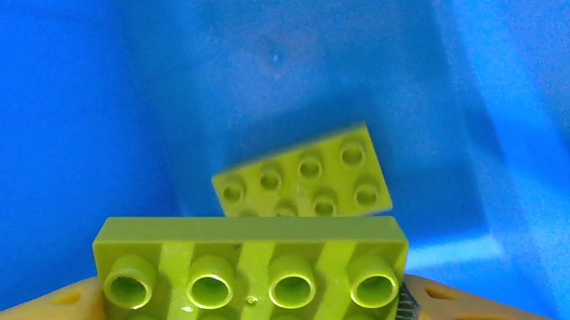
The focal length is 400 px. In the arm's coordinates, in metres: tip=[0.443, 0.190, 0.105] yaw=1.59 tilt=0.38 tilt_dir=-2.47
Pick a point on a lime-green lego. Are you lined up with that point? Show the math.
Lime-green lego: pixel (209, 288)
Going straight down, the gripper lands at: (254, 300)
Offset right in the picture ≈ -0.007 m
Offset up in the picture ≈ 0.008 m
Picture right, in the arm's axes = (cos(yaw), sin(yaw)) = (cos(1.59), sin(1.59)) = (-0.019, 1.000)
Picture up, in the arm's axes = (-sin(yaw), cos(yaw)) = (-1.000, -0.019)
Move = offset right × picture right + offset up × picture up = -0.007 × (-0.019, 1.000) + 0.008 × (-1.000, -0.019) = (-0.008, -0.007) m
Target = tip + move = (0.443, 0.190) + (-0.008, -0.007) = (0.435, 0.183) m
Distance to move = √((-0.008)² + (-0.007)²) = 0.011 m
Lined up (within 0.02 m)? 0.011 < 0.02, so yes
